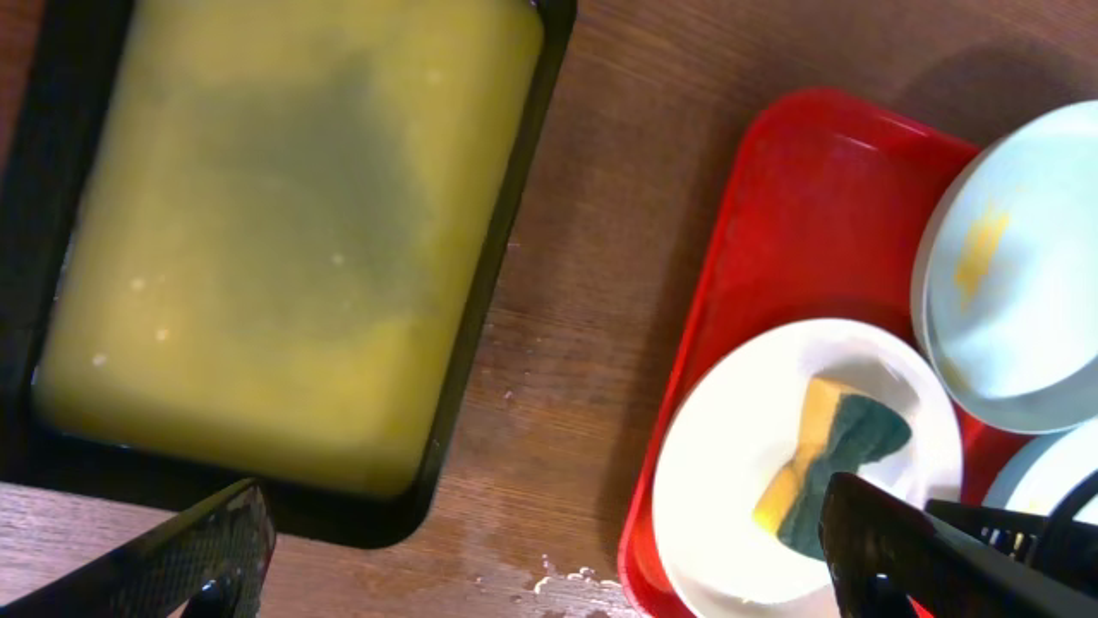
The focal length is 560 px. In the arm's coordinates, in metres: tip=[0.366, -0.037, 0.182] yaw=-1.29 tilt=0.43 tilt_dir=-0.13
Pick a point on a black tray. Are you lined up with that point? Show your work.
Black tray: at (52, 462)
Spot straight below the gripper: (480, 351)
Error right in the picture ≈ -0.181 m
Error up in the picture ≈ -0.042 m
Picture right, in the arm's axes = (cos(yaw), sin(yaw)) = (cos(-1.29), sin(-1.29)) = (0.277, -0.961)
Picture up, in the arm's axes = (-sin(yaw), cos(yaw)) = (0.961, 0.277)
Move = error right × picture right + error up × picture up = -0.181 × (0.277, -0.961) + (-0.042) × (0.961, 0.277) = (-0.090, 0.162) m
Target = tip + move = (0.366, -0.037) + (-0.090, 0.162) = (0.276, 0.125) m
Distance to move = √((-0.090)² + 0.162²) = 0.185 m
Lined up (within 0.02 m)? 0.185 ≥ 0.02, so no
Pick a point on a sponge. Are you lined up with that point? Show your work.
Sponge: at (855, 431)
Spot straight below the gripper: (480, 351)
Error right in the picture ≈ 0.197 m
Error up in the picture ≈ -0.041 m
Picture right, in the arm's axes = (cos(yaw), sin(yaw)) = (cos(-1.29), sin(-1.29)) = (0.277, -0.961)
Picture up, in the arm's axes = (-sin(yaw), cos(yaw)) = (0.961, 0.277)
Move = error right × picture right + error up × picture up = 0.197 × (0.277, -0.961) + (-0.041) × (0.961, 0.277) = (0.015, -0.201) m
Target = tip + move = (0.366, -0.037) + (0.015, -0.201) = (0.381, -0.238) m
Distance to move = √(0.015² + (-0.201)²) = 0.202 m
Lined up (within 0.02 m)? 0.202 ≥ 0.02, so no
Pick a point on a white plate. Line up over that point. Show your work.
White plate: at (738, 574)
Spot straight below the gripper: (480, 351)
Error right in the picture ≈ 0.146 m
Error up in the picture ≈ -0.129 m
Picture right, in the arm's axes = (cos(yaw), sin(yaw)) = (cos(-1.29), sin(-1.29)) = (0.277, -0.961)
Picture up, in the arm's axes = (-sin(yaw), cos(yaw)) = (0.961, 0.277)
Move = error right × picture right + error up × picture up = 0.146 × (0.277, -0.961) + (-0.129) × (0.961, 0.277) = (-0.084, -0.176) m
Target = tip + move = (0.366, -0.037) + (-0.084, -0.176) = (0.282, -0.213) m
Distance to move = √((-0.084)² + (-0.176)²) = 0.195 m
Lined up before the move (within 0.02 m)? 0.195 ≥ 0.02, so no
